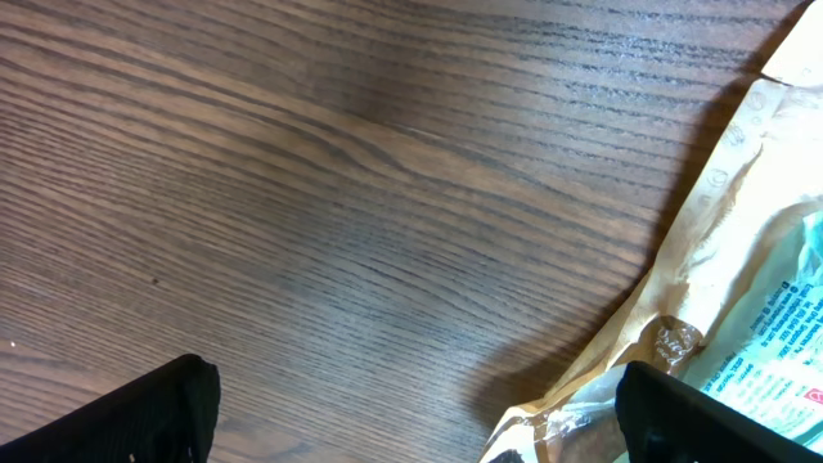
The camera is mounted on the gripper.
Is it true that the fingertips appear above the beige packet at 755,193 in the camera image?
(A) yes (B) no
B
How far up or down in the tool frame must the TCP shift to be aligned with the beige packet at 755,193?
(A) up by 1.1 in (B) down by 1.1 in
A
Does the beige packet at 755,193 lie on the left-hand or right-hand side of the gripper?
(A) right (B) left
A
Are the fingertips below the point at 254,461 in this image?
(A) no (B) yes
A
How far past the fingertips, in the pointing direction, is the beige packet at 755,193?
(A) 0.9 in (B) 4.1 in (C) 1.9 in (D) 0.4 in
C
